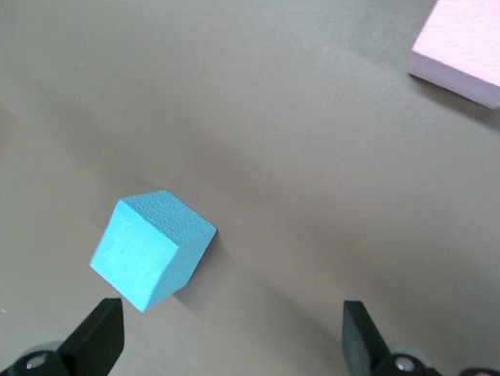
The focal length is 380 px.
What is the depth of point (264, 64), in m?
0.29
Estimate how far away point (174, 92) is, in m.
0.32
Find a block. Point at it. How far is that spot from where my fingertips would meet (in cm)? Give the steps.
Where the fingertips would meet: at (236, 308), depth ≈ 16.4 cm
Block: at (152, 249), depth ≈ 27.0 cm
Ahead = object depth - fingertip depth = 27.0 - 16.4 = 10.6 cm
Right of the fingertips ≈ -6.8 cm
Down from the fingertips ≈ -0.4 cm
Straight-line distance = √(ahead² + right² + down²) = √(10.6² + (-6.8)² + (-0.4)²) = 12.6 cm
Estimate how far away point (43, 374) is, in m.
0.10
